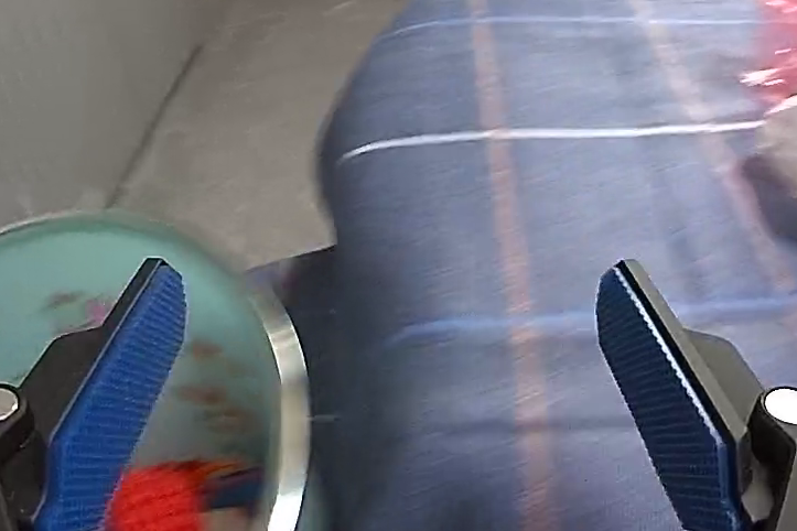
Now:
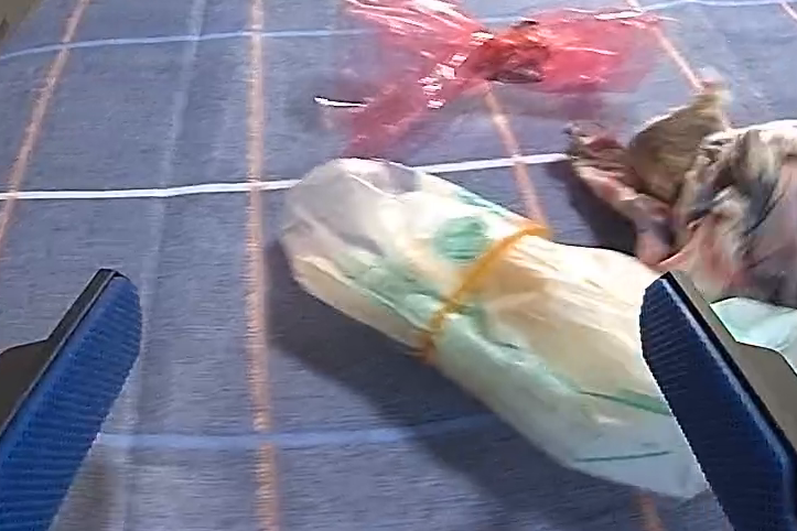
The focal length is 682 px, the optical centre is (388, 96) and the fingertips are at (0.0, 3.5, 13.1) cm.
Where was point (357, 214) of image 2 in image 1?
out of view
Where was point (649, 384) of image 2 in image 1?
out of view
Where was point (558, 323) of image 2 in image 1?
out of view
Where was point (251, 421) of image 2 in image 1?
[779, 286]
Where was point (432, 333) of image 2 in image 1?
out of view
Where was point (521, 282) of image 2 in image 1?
out of view
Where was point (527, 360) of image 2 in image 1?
out of view
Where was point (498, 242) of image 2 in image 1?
out of view
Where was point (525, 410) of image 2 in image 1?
out of view
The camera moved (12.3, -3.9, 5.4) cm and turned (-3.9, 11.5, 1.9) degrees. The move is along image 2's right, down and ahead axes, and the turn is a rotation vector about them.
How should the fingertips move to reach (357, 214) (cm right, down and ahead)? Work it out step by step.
Same point in image 1: out of view, so can't triangulate
Estimated depth ≈ 17.9 cm
Right of the camera = (x − centre x) × depth ÷ focal length = (357 − 388) × 17.9 ÷ 682 = -0.8 cm
Down from the camera = (y − centre y) × depth ÷ focal length = (214 − 96) × 17.9 ÷ 682 = 3.1 cm
Offset = (right, down, depth) − fingertips = (-0.8, 3.1, 17.9) − (0.0, 3.5, 13.1) = (-0.8, -0.4, 4.8) cm
Between the fingers? no
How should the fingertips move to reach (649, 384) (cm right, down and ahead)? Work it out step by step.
Same point in image 1: out of view, so can't triangulate
Estimated depth ≈ 12.5 cm
Right of the camera ≈ 5.4 cm
Down from the camera ≈ 6.0 cm
Offset = (right, down, depth) − fingertips = (5.4, 6.0, 12.5) − (0.0, 3.5, 13.1) = (5.4, 2.5, -0.6) cm
Between the fingers? no
